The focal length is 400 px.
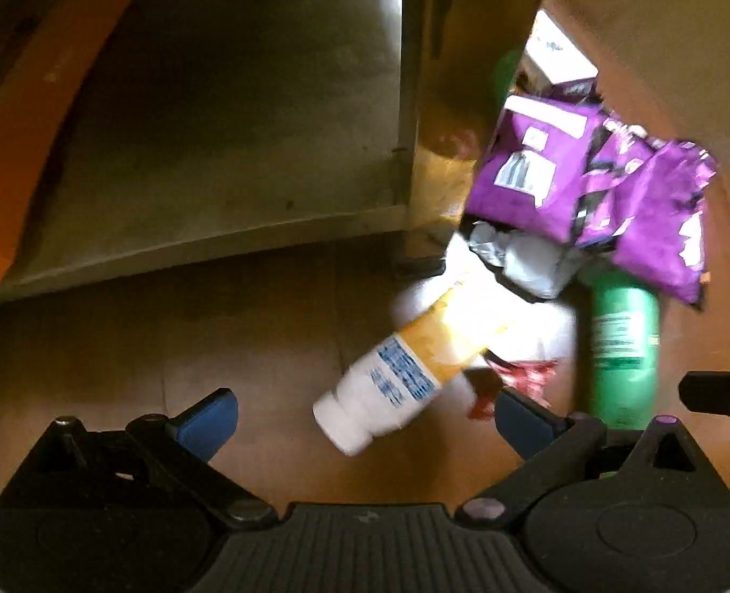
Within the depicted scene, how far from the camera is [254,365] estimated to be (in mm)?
260

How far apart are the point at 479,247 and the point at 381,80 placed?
12.7 cm

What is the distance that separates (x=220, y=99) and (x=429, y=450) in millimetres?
251

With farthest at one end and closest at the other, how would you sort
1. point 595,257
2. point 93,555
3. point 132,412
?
point 132,412, point 595,257, point 93,555

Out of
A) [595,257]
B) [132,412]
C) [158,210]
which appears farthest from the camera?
[132,412]

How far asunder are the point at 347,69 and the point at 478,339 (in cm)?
16.9

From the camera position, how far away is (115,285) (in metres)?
0.277

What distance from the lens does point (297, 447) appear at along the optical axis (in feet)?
0.811

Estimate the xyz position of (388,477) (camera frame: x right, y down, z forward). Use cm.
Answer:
(1.5, 11.7, 24.1)

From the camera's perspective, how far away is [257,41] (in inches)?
8.31

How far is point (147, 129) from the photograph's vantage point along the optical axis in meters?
0.201

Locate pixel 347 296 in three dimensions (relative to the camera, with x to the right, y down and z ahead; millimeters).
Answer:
(-12, 0, 265)

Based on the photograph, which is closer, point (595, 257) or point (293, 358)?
point (595, 257)

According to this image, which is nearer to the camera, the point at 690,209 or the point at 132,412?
the point at 690,209

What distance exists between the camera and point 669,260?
198mm

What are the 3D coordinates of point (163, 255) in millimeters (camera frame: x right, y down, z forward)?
(-105, -21, 191)

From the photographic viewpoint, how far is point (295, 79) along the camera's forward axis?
0.202 meters

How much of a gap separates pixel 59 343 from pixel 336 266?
9.97 inches

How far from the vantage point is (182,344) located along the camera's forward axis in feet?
0.871

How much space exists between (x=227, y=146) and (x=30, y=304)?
0.272 meters

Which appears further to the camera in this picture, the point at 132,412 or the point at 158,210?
the point at 132,412

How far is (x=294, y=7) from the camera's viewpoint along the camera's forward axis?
21.7cm

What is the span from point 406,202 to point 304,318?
0.120 metres
